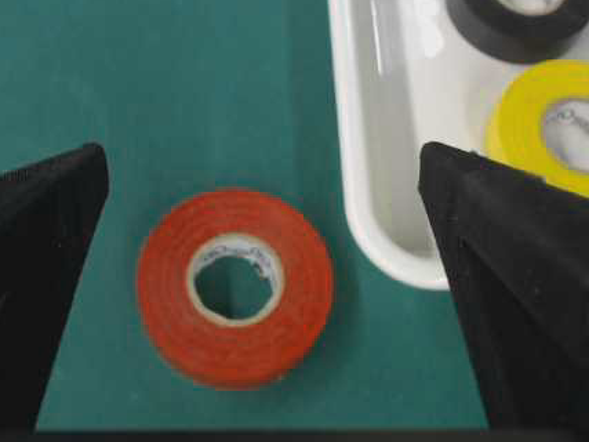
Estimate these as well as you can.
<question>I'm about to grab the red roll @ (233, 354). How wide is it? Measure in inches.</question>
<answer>2.8 in, roughly.</answer>
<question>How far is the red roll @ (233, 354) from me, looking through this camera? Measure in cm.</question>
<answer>Approximately 31.9 cm.</answer>
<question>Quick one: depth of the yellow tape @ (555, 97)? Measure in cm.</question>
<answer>About 38.3 cm from the camera.</answer>
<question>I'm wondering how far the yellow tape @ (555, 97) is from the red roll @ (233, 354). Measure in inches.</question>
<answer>About 6.9 in.</answer>
